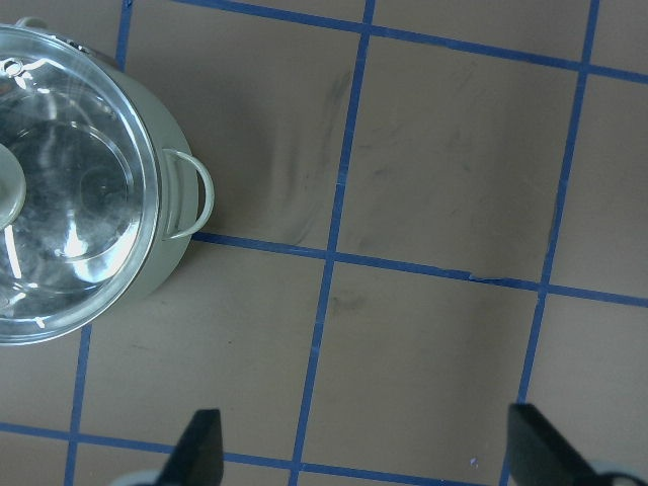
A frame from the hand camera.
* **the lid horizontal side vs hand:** Left.
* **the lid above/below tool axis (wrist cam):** Up 7.1cm.
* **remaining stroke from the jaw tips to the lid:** 23.1cm.
